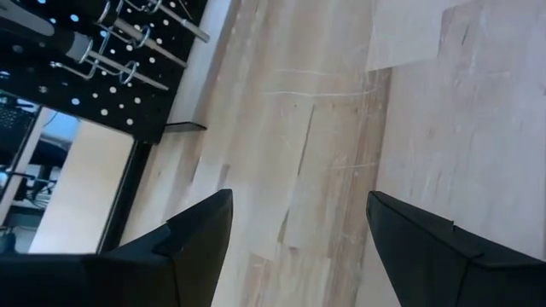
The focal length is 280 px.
The in-plane displacement between the gripper axis and the black-handled screwdriver @ (23, 24) amounts to 19.7 centimetres left and 7.8 centimetres up.
The axial distance from the jaws to the black-handled screwdriver @ (23, 24) is 12.6 centimetres.
